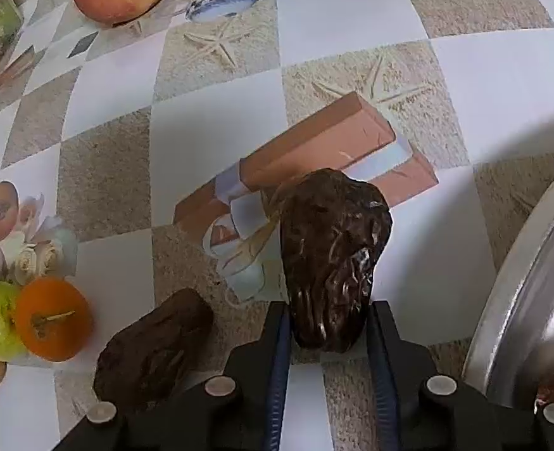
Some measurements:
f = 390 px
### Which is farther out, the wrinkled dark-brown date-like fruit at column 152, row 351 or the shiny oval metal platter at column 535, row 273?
The wrinkled dark-brown date-like fruit is further.

